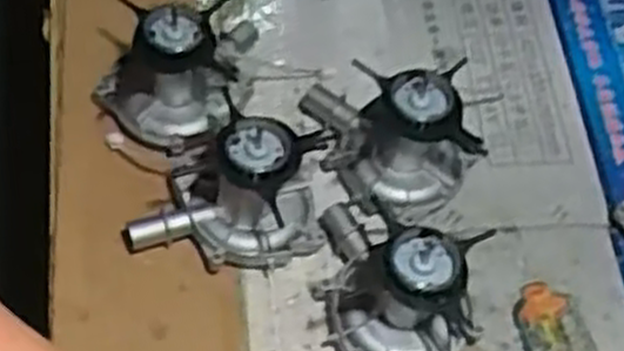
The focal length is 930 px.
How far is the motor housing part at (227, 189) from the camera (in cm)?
74.4
